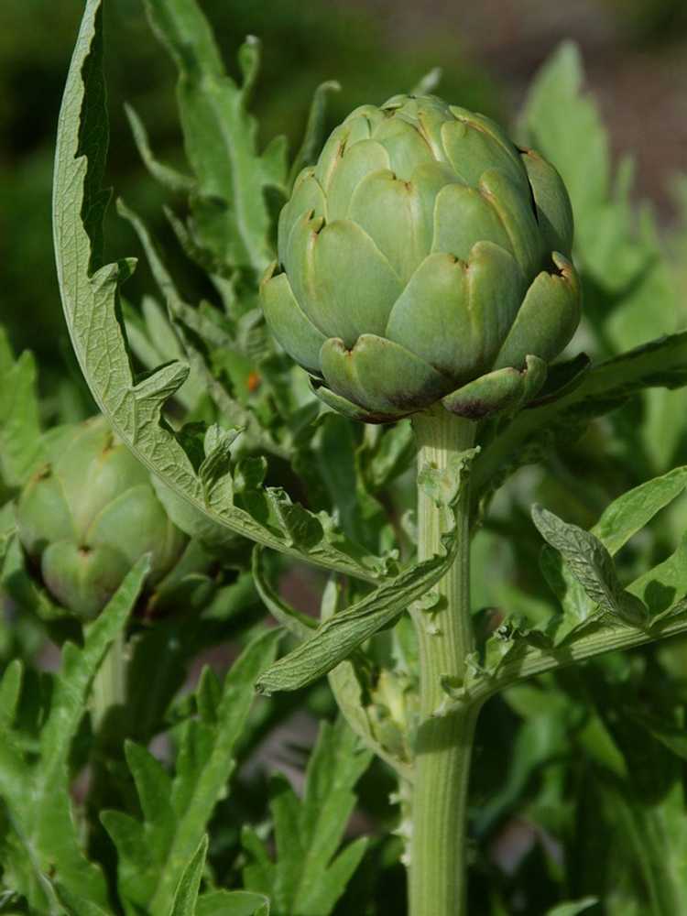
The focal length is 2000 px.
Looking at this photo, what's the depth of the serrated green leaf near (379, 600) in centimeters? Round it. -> 54 centimetres
